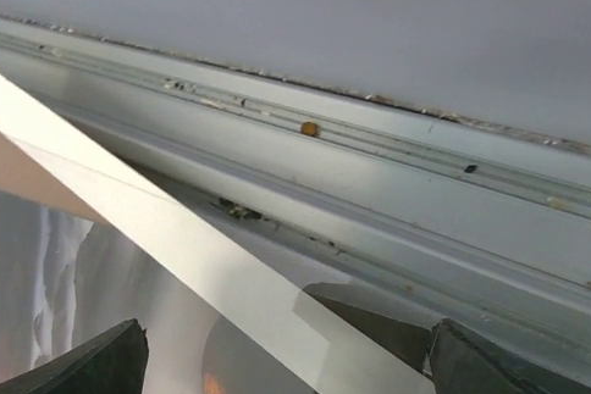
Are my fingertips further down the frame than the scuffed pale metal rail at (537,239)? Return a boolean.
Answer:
true
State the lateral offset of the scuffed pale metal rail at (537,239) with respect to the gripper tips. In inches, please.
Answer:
right 3.3
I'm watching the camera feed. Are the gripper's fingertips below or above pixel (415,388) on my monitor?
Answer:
above
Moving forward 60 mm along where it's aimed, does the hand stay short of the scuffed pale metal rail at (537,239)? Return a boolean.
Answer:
false
